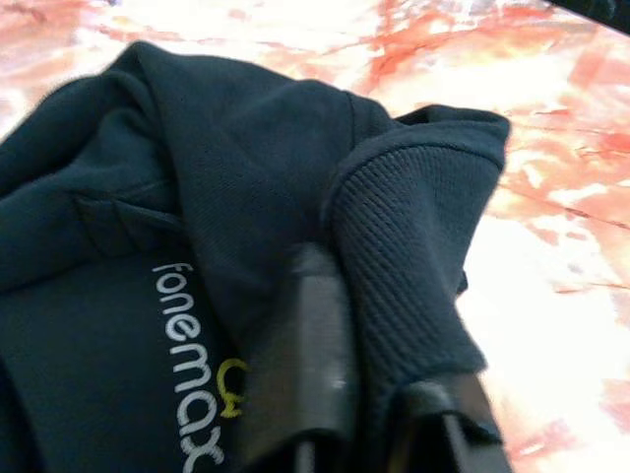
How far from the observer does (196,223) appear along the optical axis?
103 millimetres

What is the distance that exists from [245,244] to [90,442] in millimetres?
58

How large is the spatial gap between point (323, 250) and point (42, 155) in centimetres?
10.6

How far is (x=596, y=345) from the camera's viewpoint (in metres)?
0.167

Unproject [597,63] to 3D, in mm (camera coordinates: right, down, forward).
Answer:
(227, -139, 323)

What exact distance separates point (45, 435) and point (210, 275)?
0.052 meters

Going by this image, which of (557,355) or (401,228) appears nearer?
(401,228)

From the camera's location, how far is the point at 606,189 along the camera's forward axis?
230mm

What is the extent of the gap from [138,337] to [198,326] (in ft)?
0.051

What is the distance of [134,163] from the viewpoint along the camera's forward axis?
0.372 ft

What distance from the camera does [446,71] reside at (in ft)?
1.070

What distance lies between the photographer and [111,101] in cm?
12.5

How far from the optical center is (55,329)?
107mm

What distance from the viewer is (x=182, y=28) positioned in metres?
0.380

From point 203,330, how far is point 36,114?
9.1 cm

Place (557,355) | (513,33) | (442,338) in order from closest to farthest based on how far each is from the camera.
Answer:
1. (442,338)
2. (557,355)
3. (513,33)

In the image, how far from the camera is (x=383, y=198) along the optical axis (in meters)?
0.069

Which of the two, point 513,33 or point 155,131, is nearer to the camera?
point 155,131

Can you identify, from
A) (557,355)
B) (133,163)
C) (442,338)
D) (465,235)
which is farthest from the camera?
(557,355)

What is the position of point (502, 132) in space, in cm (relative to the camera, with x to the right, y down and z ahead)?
(4.7, -2.6, 10.2)

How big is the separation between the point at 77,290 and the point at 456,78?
0.308 meters

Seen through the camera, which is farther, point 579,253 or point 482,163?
point 579,253

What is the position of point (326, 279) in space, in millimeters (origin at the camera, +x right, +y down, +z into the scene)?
(2, 7, 64)
